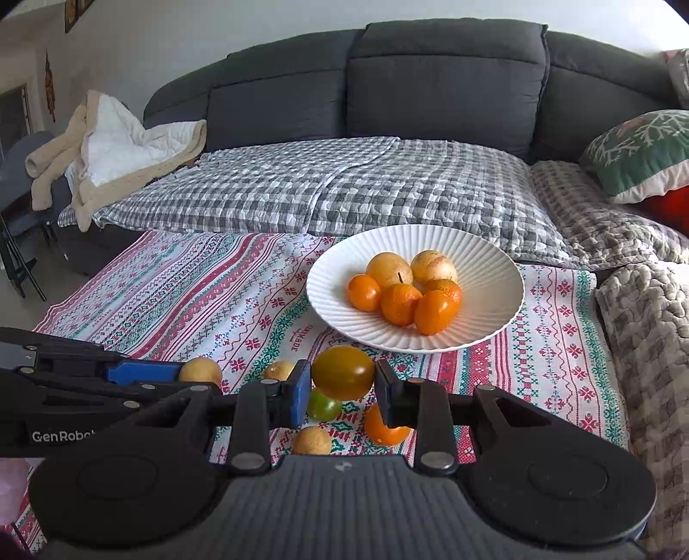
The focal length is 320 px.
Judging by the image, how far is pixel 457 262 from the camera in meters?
0.34

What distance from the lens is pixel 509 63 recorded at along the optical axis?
0.58m

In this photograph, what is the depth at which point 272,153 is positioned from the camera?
0.81 m

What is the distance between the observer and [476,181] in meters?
0.46

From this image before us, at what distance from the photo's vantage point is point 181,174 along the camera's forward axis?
0.83 metres

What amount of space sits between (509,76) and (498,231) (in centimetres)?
58.4

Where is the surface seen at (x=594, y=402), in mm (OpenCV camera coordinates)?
(200, 87, 185)

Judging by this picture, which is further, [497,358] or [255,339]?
[255,339]

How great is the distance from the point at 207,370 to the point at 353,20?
1.26 m

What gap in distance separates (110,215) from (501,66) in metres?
1.12

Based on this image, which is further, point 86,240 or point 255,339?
point 86,240

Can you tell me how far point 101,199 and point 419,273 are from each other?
102.6cm

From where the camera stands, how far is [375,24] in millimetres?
799

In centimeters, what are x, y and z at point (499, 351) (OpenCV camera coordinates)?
(13.8, 5.1, 25.4)

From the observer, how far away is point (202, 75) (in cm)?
105.6

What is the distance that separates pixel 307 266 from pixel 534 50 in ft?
2.70

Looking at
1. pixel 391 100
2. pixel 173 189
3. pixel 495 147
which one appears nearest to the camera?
pixel 173 189

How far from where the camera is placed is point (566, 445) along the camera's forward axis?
0.167ft

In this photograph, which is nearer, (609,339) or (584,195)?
(609,339)

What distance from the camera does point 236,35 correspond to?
1.01m

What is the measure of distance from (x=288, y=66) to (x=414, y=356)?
1.07 meters

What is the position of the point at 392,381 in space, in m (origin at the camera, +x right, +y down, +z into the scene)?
(0.018, 0.032, 0.110)

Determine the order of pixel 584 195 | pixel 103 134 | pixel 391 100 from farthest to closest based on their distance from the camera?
pixel 103 134, pixel 391 100, pixel 584 195
